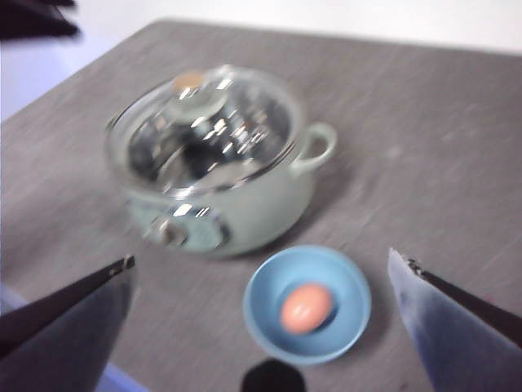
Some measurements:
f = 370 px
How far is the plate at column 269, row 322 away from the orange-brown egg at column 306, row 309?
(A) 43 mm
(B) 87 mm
(A) 43 mm
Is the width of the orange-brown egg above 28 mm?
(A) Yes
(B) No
(A) Yes
